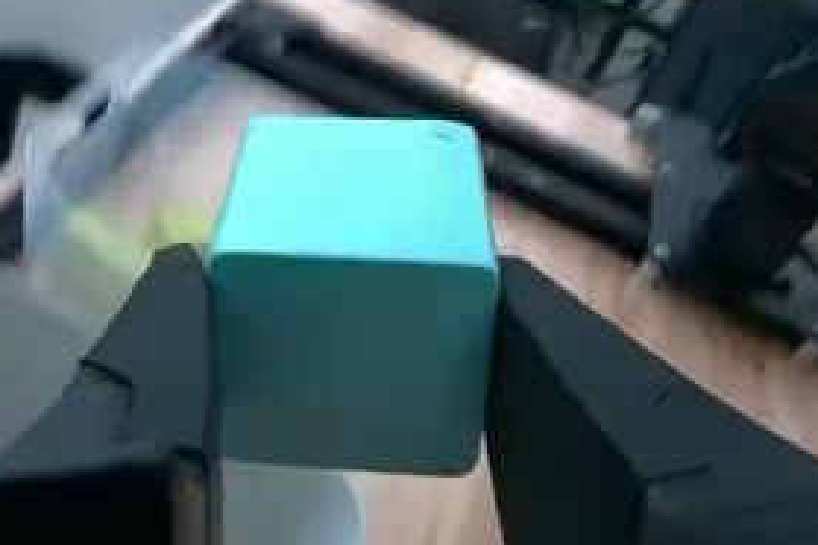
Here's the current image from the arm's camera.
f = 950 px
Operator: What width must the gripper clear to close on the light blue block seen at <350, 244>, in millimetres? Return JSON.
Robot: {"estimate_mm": 28}
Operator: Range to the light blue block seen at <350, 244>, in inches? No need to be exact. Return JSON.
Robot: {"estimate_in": 4}
